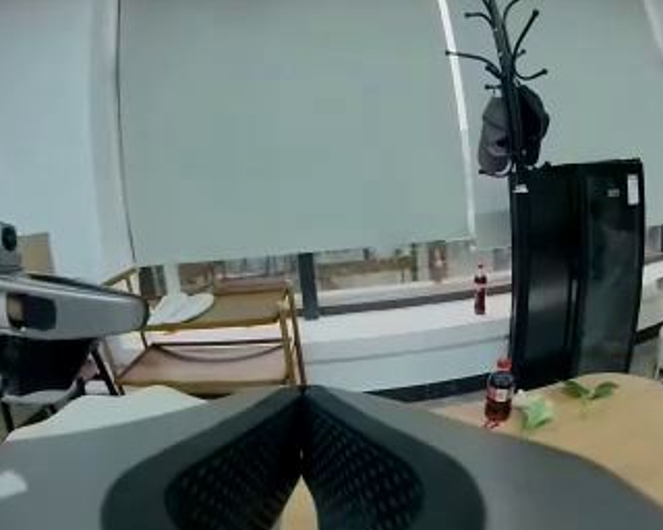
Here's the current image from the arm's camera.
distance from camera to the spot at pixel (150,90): 1.29 meters
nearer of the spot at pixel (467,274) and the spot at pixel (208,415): The spot at pixel (208,415)
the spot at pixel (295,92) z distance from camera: 1.33 meters
